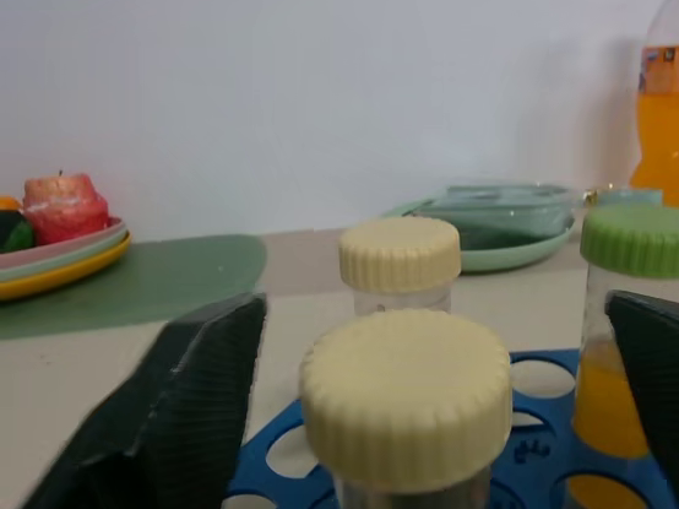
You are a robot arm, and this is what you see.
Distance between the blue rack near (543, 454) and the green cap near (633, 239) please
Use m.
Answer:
Somewhere around 0.075 m.
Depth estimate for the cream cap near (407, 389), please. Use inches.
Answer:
I'd estimate 2.8 in.
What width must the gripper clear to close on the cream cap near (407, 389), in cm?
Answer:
Looks like 3.2 cm.
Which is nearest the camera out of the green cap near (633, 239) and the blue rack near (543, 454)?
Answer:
Going with the green cap.
